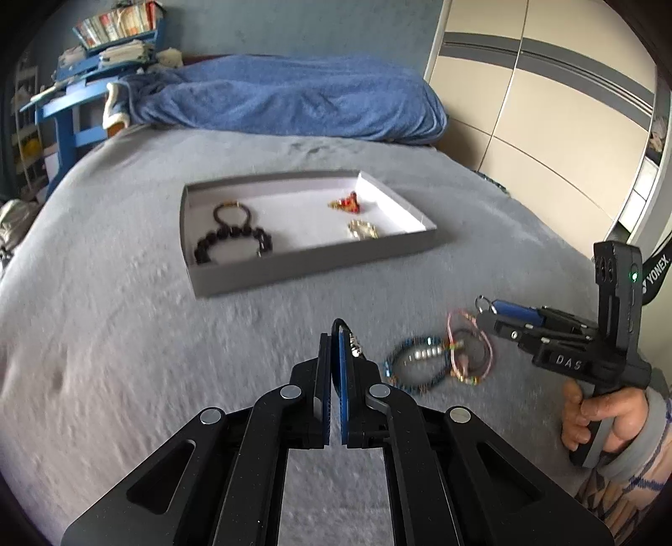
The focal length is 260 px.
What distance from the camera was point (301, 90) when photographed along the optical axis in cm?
78.2

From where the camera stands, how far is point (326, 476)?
124mm

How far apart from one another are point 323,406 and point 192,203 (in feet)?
1.125

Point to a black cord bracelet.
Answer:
(341, 324)

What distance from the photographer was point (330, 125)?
2.746ft

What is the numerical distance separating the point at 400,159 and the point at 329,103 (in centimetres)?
38.9

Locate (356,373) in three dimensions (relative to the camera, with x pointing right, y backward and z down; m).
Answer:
(0.007, -0.086, 0.034)

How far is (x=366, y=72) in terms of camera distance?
0.873 metres

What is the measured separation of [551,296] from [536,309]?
0.198m

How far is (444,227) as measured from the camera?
1.348 ft

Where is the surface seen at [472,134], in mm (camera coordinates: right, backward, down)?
(885, -1321, -927)

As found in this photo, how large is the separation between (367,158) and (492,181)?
3.117 feet

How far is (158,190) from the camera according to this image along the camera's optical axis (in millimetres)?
341

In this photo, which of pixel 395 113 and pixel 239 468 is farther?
pixel 395 113

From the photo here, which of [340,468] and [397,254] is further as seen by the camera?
[397,254]

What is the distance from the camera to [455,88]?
4.358ft

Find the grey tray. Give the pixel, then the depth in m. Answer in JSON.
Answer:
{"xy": [311, 265], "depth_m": 0.244}

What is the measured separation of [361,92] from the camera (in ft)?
2.787

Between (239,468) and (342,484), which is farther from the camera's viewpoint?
(342,484)
